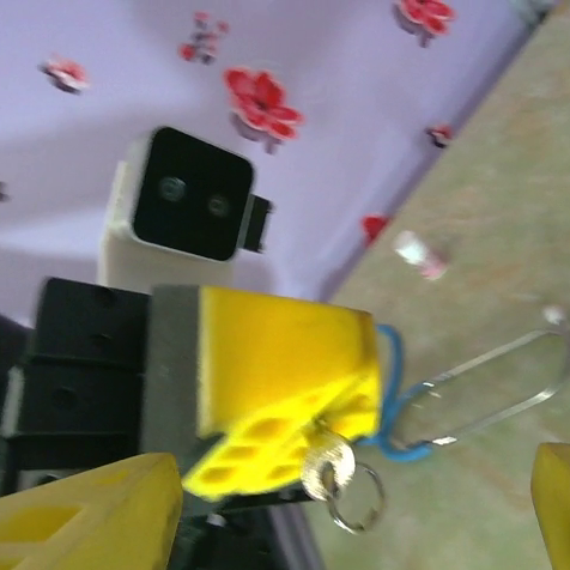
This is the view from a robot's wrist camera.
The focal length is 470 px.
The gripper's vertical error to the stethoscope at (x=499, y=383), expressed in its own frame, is 0.137 m down.
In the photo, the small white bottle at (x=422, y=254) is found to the right of the gripper.
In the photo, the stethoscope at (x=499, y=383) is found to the right of the gripper.
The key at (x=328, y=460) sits 0.106 m from the camera.
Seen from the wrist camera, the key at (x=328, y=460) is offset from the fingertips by 0.006 m to the left.
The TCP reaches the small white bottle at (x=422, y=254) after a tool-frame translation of 0.073 m to the right, 0.094 m down and 0.372 m forward.
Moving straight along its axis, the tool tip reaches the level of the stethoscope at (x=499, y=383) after 0.215 m.
